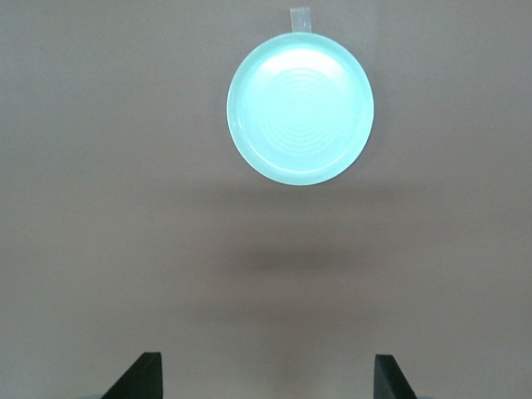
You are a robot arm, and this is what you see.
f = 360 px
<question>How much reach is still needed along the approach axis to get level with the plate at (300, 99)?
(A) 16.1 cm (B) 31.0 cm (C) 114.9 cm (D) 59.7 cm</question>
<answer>B</answer>
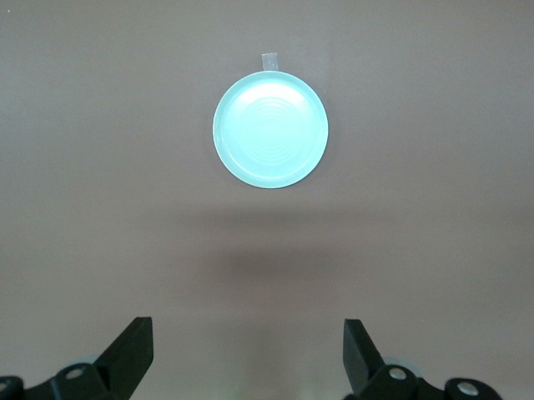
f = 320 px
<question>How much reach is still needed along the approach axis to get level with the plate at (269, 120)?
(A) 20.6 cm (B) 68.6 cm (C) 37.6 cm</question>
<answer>C</answer>
